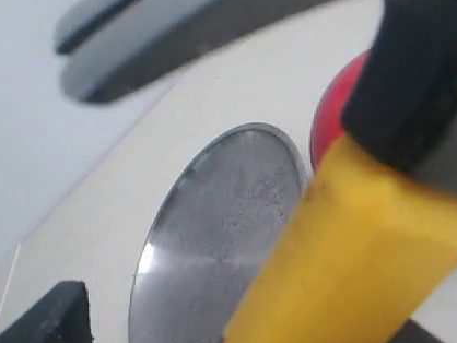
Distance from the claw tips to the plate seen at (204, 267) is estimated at eleven inches.
